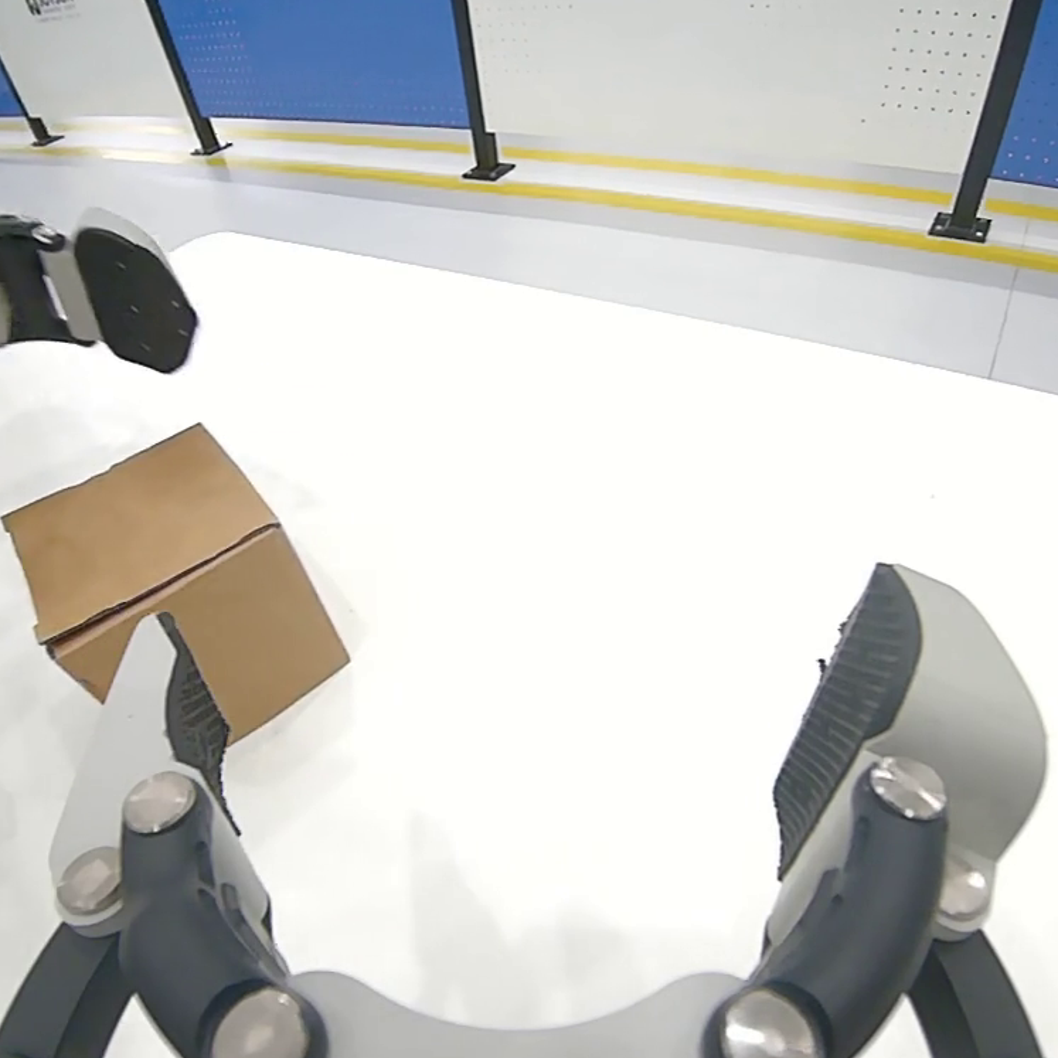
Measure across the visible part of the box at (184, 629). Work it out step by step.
Real span ≈ 11.1 cm
Opposite edges: (103, 473), (240, 737)
Span in the image = √((240 - 103)² + (737 - 473)²) = 297 px
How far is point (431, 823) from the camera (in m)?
0.24
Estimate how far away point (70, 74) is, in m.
3.01
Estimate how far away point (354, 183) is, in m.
2.42
